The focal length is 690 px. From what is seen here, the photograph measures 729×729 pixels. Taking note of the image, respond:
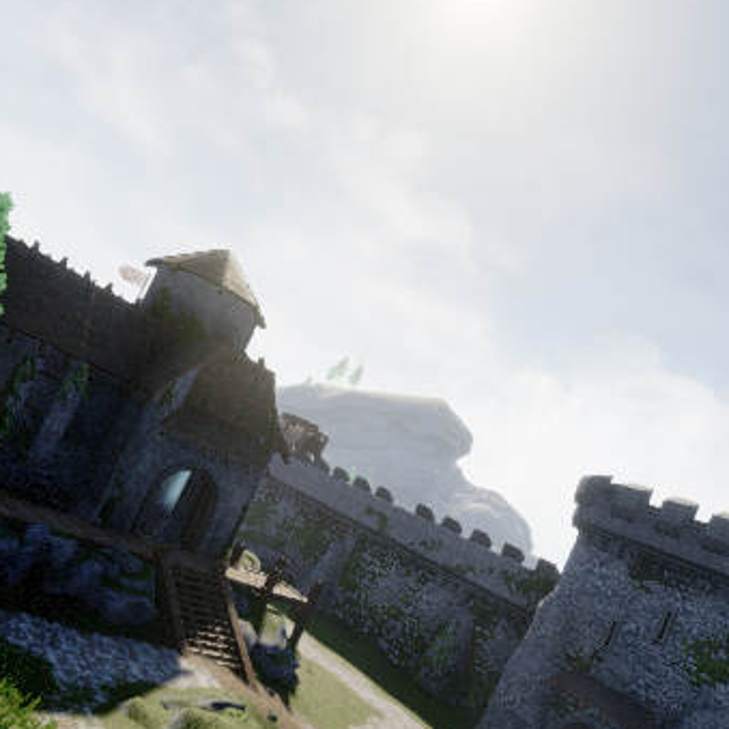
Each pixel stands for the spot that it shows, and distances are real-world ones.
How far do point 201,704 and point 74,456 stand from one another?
13845 millimetres

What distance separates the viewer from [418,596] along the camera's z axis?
164 feet

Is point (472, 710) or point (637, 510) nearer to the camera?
point (637, 510)

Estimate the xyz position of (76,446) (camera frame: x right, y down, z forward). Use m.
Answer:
(-12.53, 3.62, 28.80)

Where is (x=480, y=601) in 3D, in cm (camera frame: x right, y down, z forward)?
(786, 1643, 4685)

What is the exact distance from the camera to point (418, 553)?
50.9m

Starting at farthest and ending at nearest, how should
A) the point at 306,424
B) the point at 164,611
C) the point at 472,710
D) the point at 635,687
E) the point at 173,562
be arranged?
the point at 306,424
the point at 472,710
the point at 635,687
the point at 173,562
the point at 164,611

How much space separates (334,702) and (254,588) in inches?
312

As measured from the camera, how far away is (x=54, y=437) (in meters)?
28.0

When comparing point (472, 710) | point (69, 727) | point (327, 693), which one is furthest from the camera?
point (472, 710)

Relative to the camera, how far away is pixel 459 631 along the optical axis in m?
45.9

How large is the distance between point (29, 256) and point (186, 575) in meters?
14.4

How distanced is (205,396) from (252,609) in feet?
31.2

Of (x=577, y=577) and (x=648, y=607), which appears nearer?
(x=648, y=607)

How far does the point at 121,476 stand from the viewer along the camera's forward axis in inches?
1080

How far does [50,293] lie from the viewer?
27819 mm

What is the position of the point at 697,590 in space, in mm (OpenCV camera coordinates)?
(17268, 11940, 36392)

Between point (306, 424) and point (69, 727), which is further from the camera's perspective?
point (306, 424)

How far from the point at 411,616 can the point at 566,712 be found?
47.2ft

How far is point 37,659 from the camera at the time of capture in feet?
57.7

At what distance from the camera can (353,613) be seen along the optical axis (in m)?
52.8

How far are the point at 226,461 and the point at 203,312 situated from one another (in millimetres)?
7463

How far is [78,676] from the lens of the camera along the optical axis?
58.3 ft
